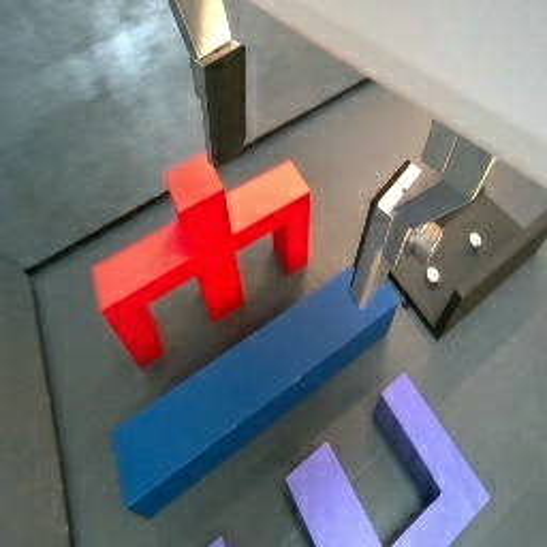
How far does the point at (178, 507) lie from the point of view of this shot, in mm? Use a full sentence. The point at (178, 507) appears at a camera distance of 221 mm.
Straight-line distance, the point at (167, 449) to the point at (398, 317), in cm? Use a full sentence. From the point at (167, 449) to the point at (398, 317) it is 19 cm.
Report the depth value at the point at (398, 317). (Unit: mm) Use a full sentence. The camera sees the point at (398, 317) at a depth of 271 mm.
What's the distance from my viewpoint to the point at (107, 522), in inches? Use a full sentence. Measured from the camera, the point at (107, 522) is 9 in away.
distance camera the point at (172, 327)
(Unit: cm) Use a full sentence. The depth of the point at (172, 327) is 28 cm.
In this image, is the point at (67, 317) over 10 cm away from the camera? yep
